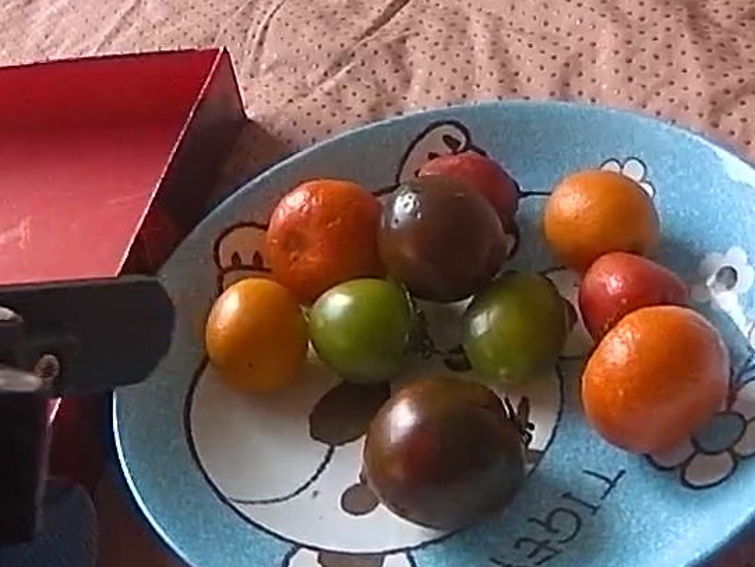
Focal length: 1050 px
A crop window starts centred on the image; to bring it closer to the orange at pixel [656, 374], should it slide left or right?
right
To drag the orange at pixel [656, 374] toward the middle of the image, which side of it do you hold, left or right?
left
